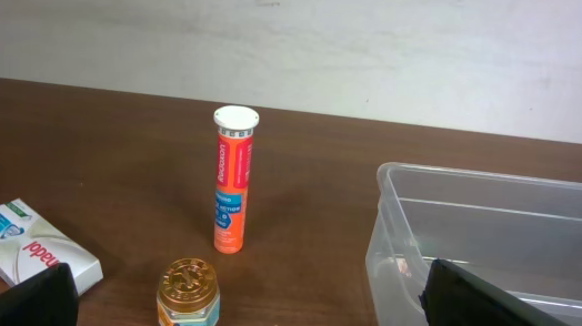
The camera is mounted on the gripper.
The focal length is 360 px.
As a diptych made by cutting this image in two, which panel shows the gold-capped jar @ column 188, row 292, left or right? Left
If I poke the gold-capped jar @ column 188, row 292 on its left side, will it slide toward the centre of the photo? Yes
